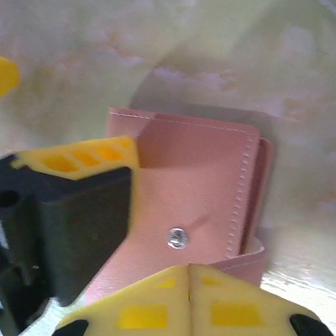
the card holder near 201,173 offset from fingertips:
right 6 millimetres; up 6 millimetres; forward 52 millimetres
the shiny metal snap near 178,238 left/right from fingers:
left 3 millimetres
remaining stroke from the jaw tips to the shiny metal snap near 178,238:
43 millimetres
